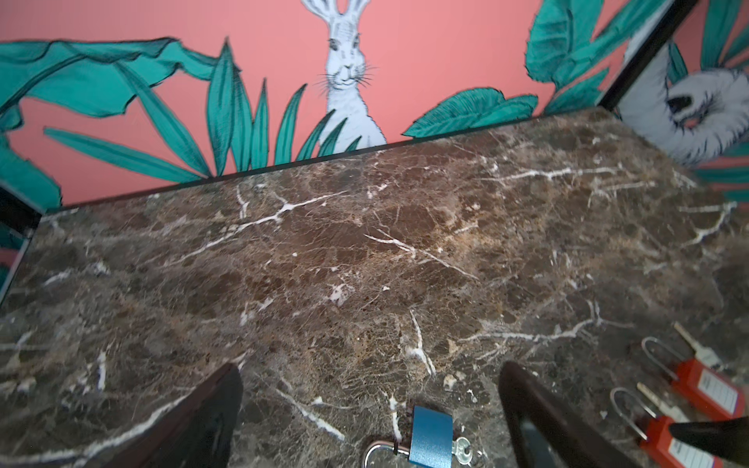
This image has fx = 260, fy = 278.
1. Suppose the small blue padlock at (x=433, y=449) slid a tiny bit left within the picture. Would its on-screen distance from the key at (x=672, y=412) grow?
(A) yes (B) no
(A) yes
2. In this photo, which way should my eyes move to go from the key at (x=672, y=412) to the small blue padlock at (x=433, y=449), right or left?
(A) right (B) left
(B) left
